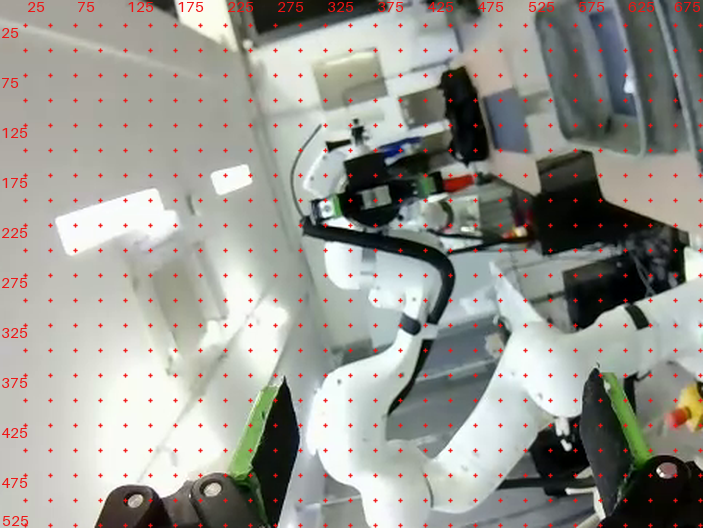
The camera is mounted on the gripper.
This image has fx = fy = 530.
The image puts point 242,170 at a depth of 4.88 metres.
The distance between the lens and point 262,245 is 4.84 metres.
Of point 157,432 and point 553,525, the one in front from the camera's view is point 157,432.
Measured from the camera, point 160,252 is 2.96 metres away.
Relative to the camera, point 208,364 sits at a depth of 3.13 metres.
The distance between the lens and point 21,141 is 1.90 metres.
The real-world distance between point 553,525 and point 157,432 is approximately 2.80 metres.
